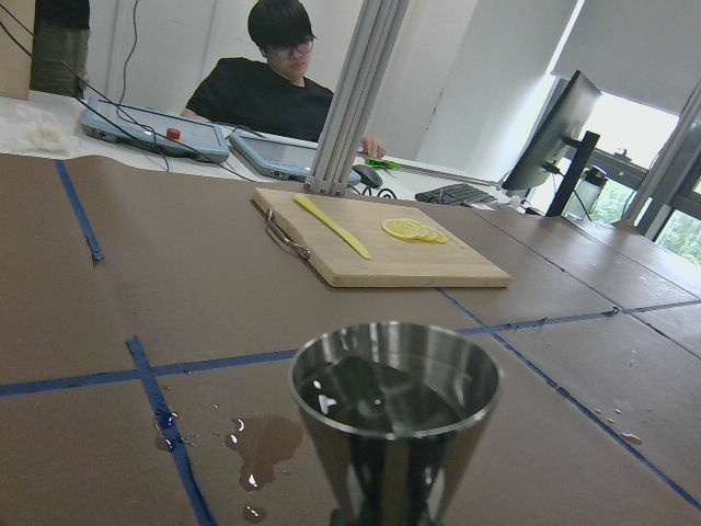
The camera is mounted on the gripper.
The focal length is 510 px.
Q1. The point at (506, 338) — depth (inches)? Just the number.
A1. 24

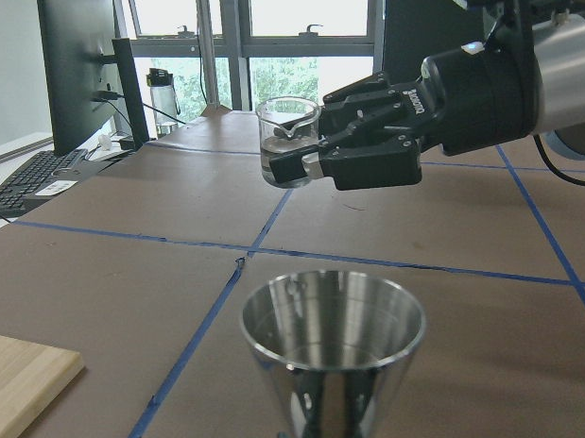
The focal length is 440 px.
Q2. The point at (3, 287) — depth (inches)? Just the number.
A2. 21

